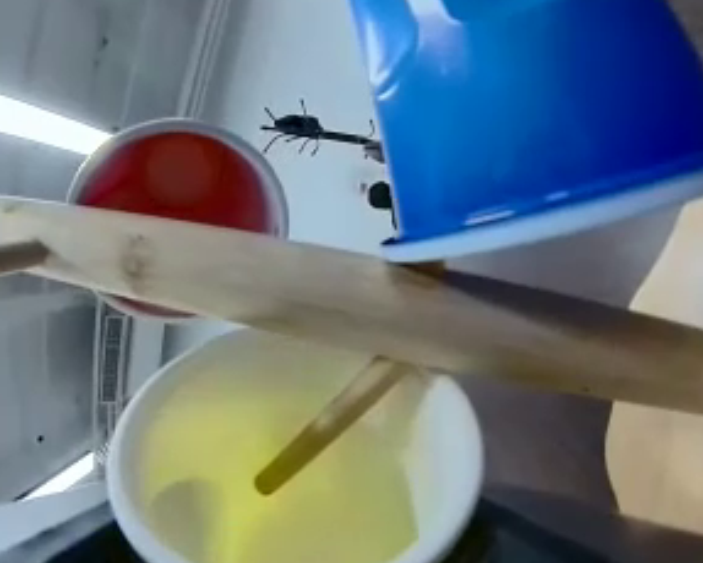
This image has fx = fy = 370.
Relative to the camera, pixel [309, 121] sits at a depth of 2.21 m.
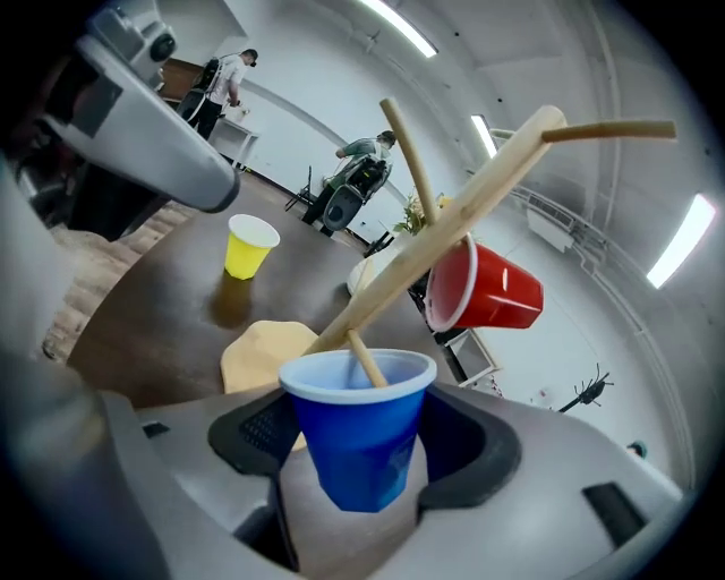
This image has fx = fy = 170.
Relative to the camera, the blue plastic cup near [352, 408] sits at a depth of 0.05 m.
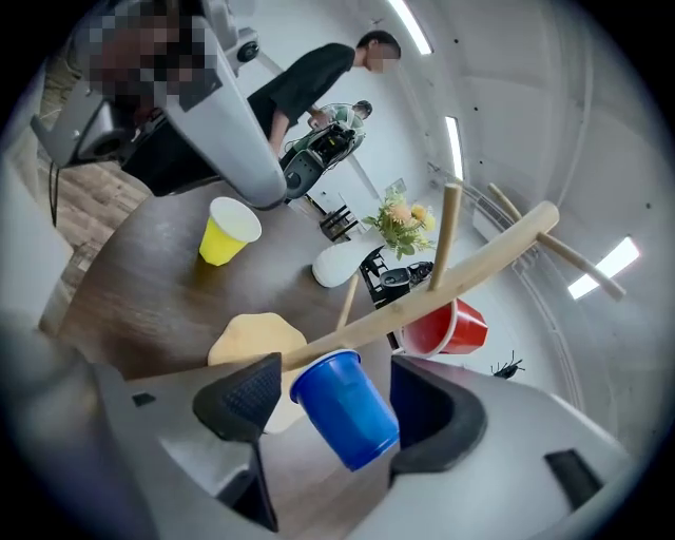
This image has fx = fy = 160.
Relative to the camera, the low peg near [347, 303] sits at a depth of 0.16 m.
